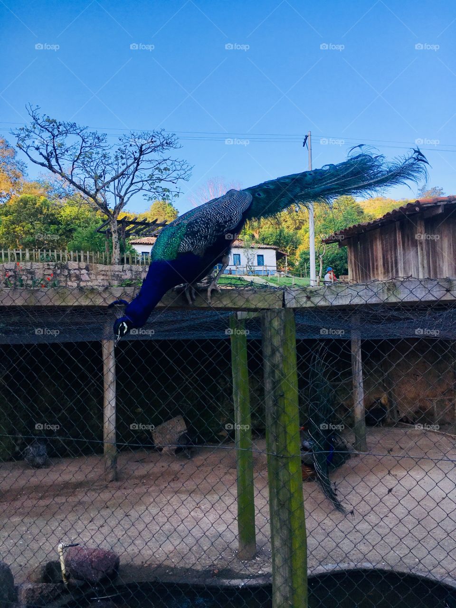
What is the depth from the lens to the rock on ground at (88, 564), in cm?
319.3
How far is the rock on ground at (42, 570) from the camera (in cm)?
316.6
